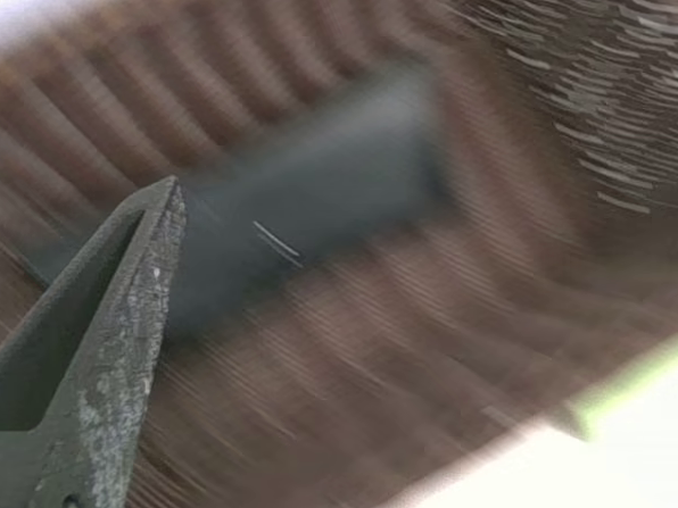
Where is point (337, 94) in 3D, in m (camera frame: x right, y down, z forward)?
(0.000, -0.071, 0.325)

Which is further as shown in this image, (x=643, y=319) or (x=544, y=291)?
(x=544, y=291)

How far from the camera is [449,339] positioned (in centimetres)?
30.5

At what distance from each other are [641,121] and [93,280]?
0.240 metres

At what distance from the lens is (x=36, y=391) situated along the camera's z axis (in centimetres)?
8.6

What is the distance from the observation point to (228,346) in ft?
1.061

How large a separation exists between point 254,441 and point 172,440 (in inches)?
1.41

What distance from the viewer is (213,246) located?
31.3cm

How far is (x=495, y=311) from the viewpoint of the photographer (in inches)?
11.99

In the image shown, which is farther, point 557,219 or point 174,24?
point 557,219

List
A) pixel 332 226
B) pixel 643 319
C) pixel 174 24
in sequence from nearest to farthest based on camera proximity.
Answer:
pixel 643 319, pixel 174 24, pixel 332 226

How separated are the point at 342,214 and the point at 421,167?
0.136 feet

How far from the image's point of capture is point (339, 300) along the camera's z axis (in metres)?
0.323

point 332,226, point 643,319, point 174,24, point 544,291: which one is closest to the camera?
point 643,319

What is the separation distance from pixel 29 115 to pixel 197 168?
0.069 m

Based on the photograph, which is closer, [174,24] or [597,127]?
[174,24]

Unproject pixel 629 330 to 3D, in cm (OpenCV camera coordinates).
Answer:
(9.3, 2.4, 23.0)

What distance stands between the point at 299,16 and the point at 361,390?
155 mm

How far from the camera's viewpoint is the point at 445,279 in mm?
322

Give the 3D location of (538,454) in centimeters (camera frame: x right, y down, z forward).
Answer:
(8.7, 8.7, 31.6)

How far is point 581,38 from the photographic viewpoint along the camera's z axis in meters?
0.288

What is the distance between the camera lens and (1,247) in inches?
12.28
